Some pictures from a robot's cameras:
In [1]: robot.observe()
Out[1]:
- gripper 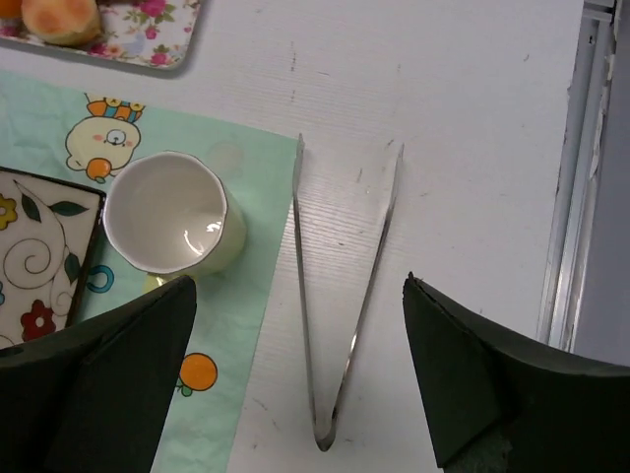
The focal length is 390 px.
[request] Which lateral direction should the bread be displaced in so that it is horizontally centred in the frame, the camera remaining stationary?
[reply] right
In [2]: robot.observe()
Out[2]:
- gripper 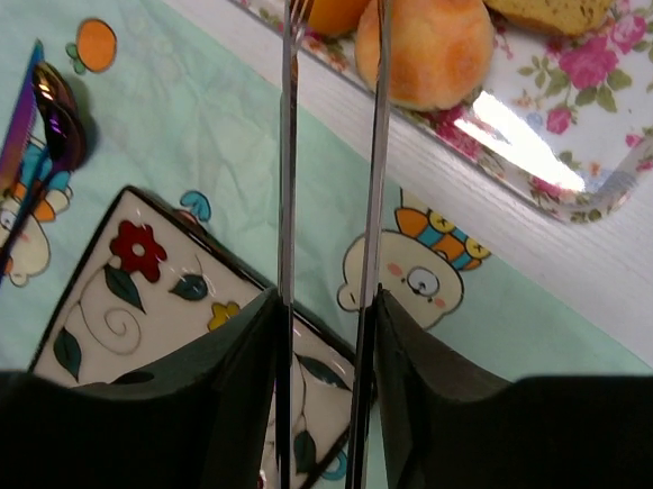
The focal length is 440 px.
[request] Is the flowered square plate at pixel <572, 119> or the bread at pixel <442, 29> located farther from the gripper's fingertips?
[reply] flowered square plate
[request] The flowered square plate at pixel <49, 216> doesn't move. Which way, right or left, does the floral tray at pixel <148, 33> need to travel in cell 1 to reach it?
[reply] left
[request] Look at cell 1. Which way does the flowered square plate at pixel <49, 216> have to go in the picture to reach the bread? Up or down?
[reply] up
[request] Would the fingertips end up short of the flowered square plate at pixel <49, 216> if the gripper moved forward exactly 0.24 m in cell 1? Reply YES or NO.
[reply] NO
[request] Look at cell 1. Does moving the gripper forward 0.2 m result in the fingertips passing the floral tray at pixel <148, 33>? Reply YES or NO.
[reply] NO
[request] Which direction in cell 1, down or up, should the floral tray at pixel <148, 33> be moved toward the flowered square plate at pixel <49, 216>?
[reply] down
